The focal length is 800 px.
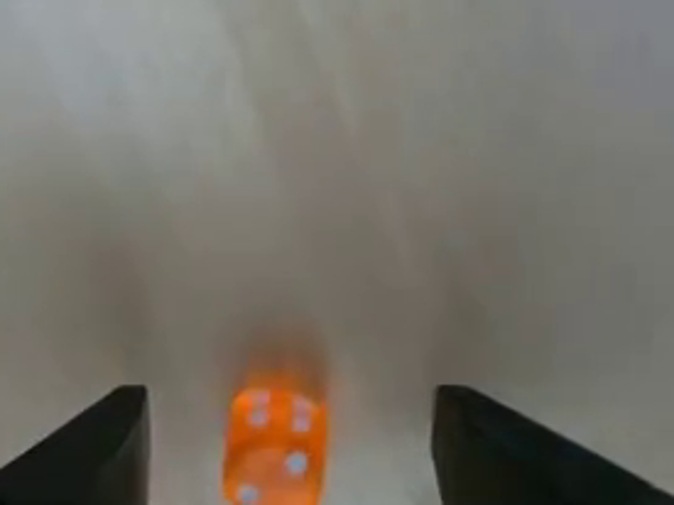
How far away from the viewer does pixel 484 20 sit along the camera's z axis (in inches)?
4.22

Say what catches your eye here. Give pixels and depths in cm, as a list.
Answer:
- tiny orange die (273,447): 10.4 cm

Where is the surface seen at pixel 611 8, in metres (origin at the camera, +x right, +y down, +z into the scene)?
(0.034, -0.031, 0.108)

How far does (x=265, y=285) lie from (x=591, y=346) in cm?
4.7

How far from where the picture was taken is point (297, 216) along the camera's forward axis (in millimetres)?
112

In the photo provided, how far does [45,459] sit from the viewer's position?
0.08m

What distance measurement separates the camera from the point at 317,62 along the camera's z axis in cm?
10.7

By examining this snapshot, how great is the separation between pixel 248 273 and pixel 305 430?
0.02 m

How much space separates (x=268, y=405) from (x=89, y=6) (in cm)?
5.9

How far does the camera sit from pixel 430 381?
4.66 inches

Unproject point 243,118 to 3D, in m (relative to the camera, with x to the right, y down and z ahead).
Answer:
(-0.013, -0.018, 0.108)

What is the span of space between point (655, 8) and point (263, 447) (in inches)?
2.96

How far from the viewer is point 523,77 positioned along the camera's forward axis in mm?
109

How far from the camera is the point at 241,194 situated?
0.362ft

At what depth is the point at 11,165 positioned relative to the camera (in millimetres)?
107
